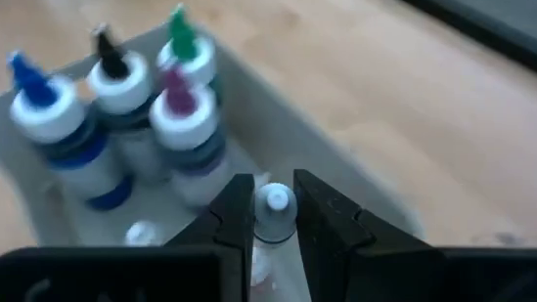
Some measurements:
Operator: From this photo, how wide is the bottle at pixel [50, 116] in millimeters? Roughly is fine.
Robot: About 29 millimetres across.
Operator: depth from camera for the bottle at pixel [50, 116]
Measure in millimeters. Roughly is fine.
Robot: Depth: 141 millimetres.
